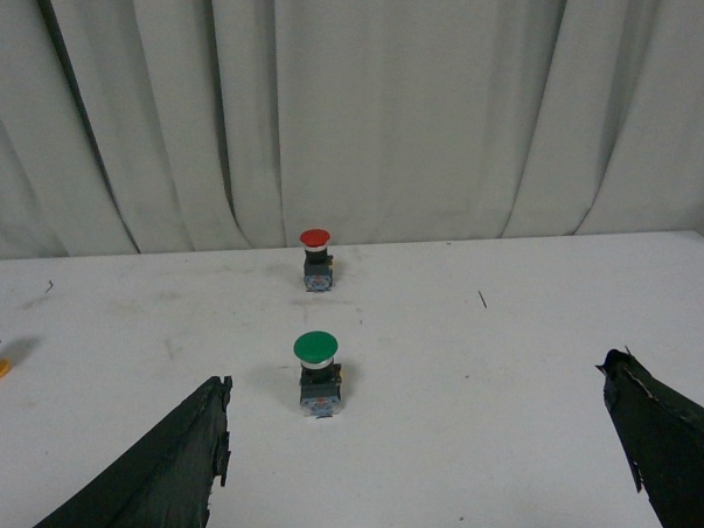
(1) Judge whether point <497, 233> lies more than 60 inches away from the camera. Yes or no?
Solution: No.
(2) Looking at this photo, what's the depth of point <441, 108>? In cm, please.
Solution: Roughly 59.1 centimeters.
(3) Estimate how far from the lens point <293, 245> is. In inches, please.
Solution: Roughly 28.1 inches.
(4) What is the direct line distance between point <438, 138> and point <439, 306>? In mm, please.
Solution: Roughly 222 millimeters.
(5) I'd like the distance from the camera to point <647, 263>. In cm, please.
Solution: Roughly 63.8 centimeters.
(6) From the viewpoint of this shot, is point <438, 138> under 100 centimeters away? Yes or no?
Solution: Yes.
